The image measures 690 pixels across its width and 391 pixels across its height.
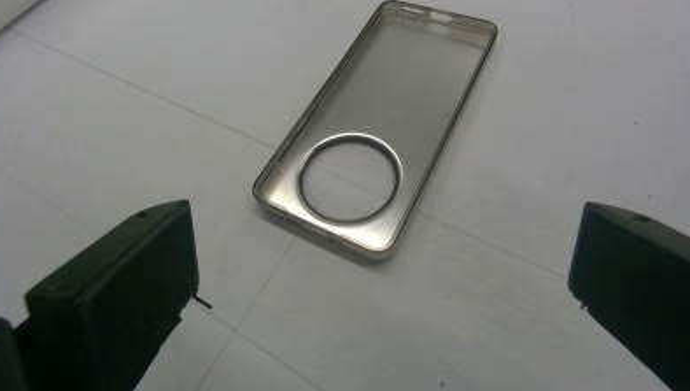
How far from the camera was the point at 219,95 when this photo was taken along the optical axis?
0.813 ft

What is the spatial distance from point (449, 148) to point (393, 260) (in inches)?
2.76

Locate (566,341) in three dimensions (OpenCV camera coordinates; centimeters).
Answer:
(9.3, 6.1, 15.8)

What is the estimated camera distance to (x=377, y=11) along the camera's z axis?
258mm

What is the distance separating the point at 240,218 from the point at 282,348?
0.072 metres

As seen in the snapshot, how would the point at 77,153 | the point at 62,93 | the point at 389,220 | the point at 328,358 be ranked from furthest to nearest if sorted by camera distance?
the point at 62,93 → the point at 77,153 → the point at 389,220 → the point at 328,358

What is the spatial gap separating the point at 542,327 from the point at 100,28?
36.1 centimetres

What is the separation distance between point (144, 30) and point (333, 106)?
17.4cm

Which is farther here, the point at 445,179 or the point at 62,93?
the point at 62,93

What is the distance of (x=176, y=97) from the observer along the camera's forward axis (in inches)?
9.94

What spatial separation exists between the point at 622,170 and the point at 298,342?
7.03 inches

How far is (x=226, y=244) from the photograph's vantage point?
0.200 metres

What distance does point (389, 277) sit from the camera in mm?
180

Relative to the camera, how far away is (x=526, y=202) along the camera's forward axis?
0.187 metres

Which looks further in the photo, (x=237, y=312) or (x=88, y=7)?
(x=88, y=7)

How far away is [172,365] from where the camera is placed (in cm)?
17.6

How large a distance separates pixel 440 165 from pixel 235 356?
138 mm

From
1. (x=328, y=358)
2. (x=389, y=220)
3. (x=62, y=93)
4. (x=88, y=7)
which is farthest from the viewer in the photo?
(x=88, y=7)

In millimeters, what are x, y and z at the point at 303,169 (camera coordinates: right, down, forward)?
(-23, -15, 213)

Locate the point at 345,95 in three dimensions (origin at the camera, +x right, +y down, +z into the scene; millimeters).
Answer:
(1, -61, 233)

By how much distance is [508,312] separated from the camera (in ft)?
0.545

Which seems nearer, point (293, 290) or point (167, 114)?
point (293, 290)

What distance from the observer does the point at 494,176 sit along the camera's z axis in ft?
0.642
